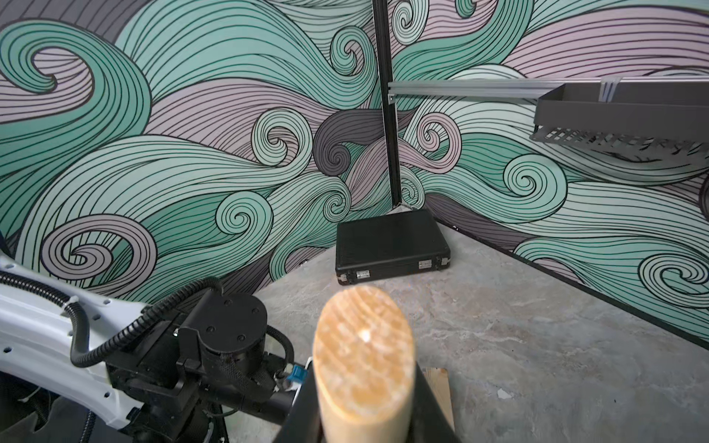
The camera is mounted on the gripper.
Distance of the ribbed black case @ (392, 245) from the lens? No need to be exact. I'd say 27 in.
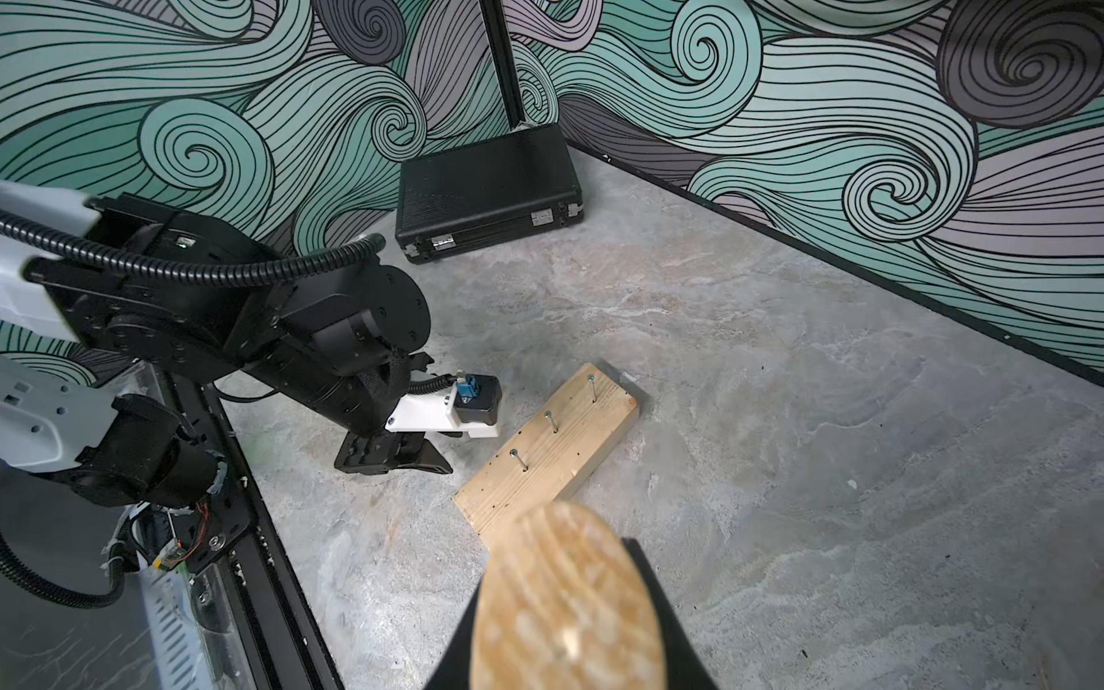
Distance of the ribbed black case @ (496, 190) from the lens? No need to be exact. I'd say 25 in.
